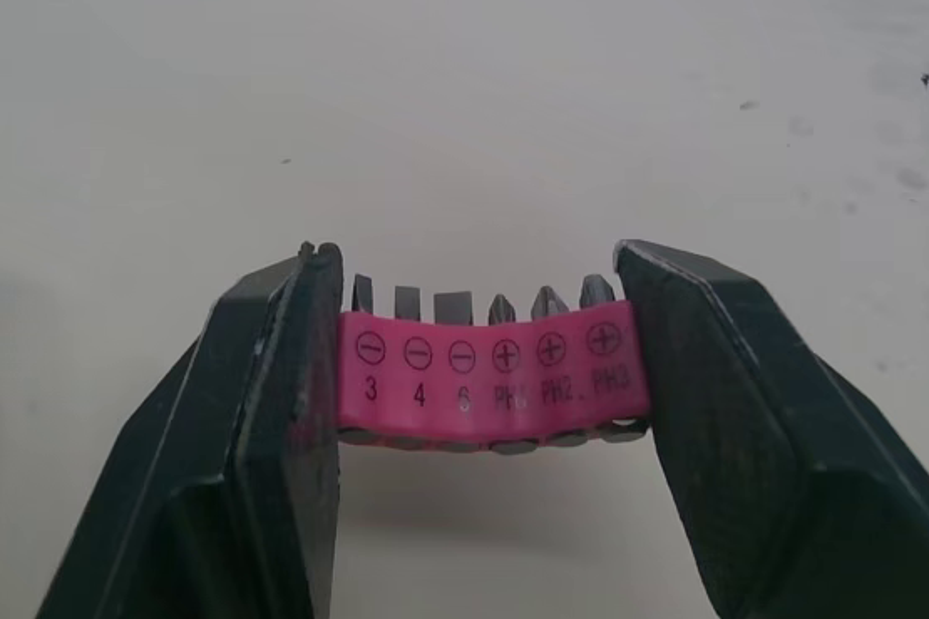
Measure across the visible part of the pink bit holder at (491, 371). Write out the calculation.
Actual size ≈ 1.6 cm
Opposite edges: (489, 326), (495, 443)
Size in the image = √((495 - 489)² + (443 - 326)²) = 117 px
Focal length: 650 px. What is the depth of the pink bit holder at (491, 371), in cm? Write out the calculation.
Distance from the camera = focal length · actual size / size in the image = 650 · 1.6 / 117 = 8.9 cm
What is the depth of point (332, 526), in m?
0.079
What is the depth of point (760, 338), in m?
0.065
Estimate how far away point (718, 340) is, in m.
0.067
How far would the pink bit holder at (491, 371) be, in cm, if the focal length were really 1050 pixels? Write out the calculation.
Distance from the camera = focal length · actual size / size in the image = 1050 · 1.6 / 117 = 14.4 cm
